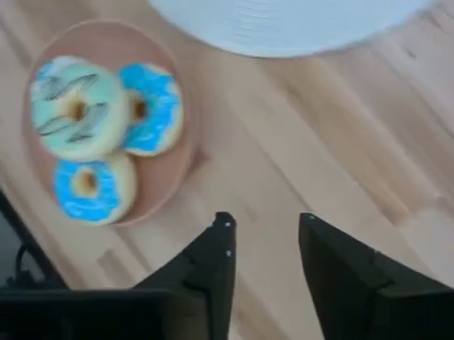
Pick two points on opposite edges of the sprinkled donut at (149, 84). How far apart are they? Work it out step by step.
Actual size ≈ 7.9 cm
Opposite edges: (149, 64), (154, 155)
Apparent size = √((154 - 149)² + (155 - 64)²) = 91 px
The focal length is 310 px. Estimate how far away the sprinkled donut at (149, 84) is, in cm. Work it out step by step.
Distance from the camera = focal length × actual size / apparent size = 310 × 7.9 / 91 = 26.9 cm
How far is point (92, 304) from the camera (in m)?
0.035
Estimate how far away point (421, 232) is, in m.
0.246
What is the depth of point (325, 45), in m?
0.251
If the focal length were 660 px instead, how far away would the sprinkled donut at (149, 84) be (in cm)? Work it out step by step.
Distance from the camera = focal length × actual size / apparent size = 660 × 7.9 / 91 = 57.3 cm
